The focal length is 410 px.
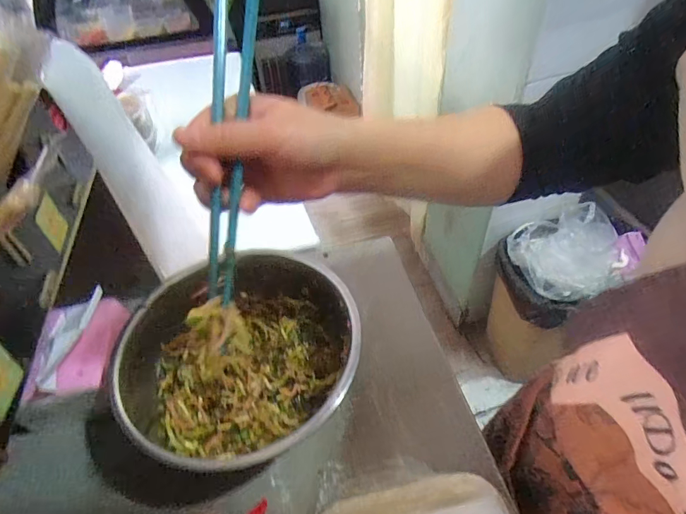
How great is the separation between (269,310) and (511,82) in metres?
0.91

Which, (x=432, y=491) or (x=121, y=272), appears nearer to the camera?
(x=432, y=491)

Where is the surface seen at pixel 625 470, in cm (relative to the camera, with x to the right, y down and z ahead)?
(14.9, 11.2, 21.6)

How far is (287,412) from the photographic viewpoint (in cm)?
38.8

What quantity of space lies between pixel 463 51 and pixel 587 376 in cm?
88.3

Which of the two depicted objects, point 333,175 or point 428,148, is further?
point 428,148

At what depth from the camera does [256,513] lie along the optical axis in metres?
0.26

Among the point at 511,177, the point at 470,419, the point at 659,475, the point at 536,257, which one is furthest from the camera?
the point at 536,257

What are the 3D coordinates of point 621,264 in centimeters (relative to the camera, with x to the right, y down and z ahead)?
(76.3, 2.2, 112.7)

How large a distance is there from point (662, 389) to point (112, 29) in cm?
201.8

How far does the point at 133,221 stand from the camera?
0.44 metres

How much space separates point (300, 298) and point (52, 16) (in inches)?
86.99

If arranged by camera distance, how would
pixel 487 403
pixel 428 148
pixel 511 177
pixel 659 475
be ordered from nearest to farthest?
1. pixel 659 475
2. pixel 428 148
3. pixel 511 177
4. pixel 487 403

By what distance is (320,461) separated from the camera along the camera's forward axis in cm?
37.0

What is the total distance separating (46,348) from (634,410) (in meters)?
0.47

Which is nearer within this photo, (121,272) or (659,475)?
(659,475)

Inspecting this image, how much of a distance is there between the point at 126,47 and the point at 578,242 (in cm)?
183.9

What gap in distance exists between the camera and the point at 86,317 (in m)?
0.40

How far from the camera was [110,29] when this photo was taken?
1.61 metres

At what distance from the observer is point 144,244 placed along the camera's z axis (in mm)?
466

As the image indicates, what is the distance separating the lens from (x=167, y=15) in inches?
63.98

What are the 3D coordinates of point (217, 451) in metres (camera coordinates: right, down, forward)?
(-0.108, 0.168, 0.354)

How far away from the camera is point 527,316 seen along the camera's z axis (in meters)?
1.07
